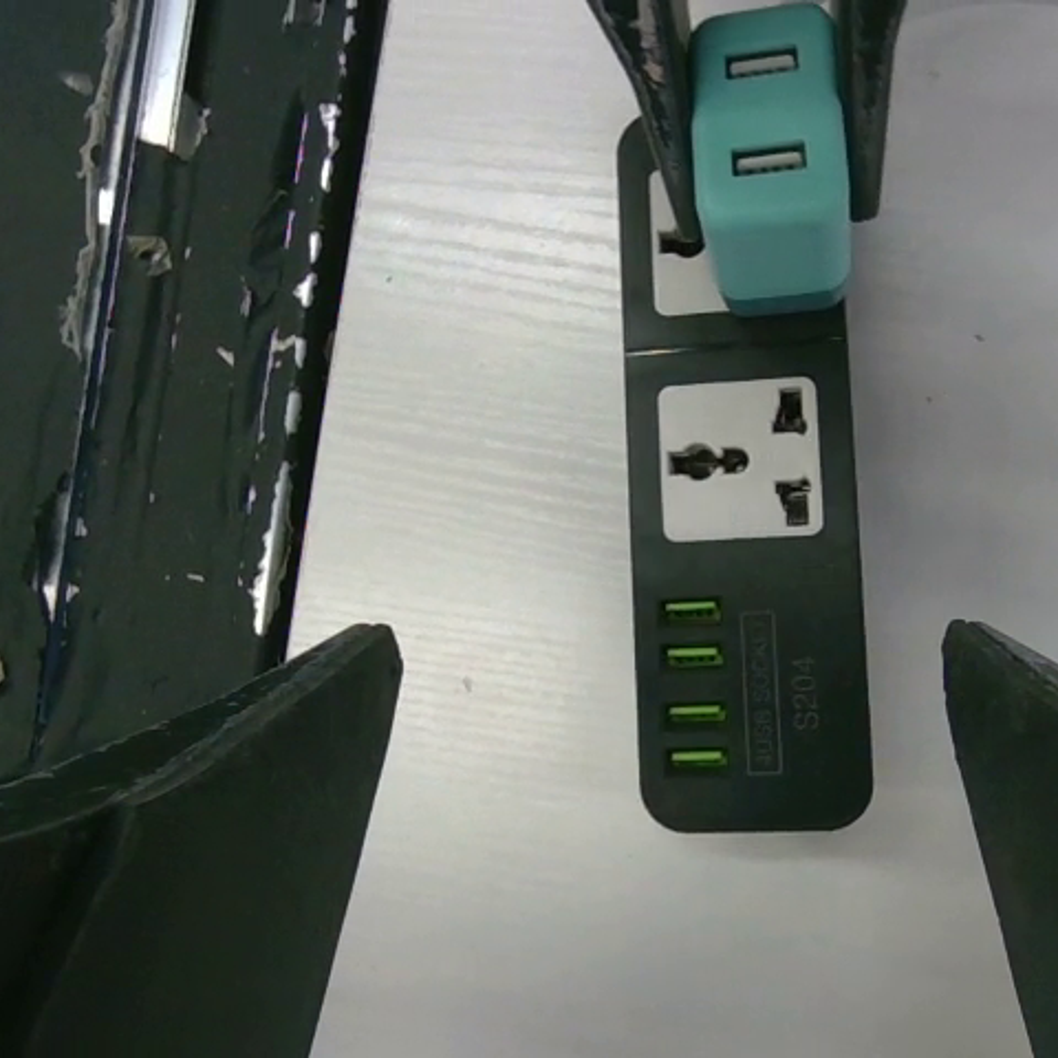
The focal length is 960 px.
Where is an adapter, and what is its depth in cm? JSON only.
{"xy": [739, 419], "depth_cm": 20.1}
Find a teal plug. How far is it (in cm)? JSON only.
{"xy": [765, 89], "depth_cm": 16.0}
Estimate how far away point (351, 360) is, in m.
0.262
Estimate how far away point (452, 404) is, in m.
0.259
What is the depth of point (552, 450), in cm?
25.6
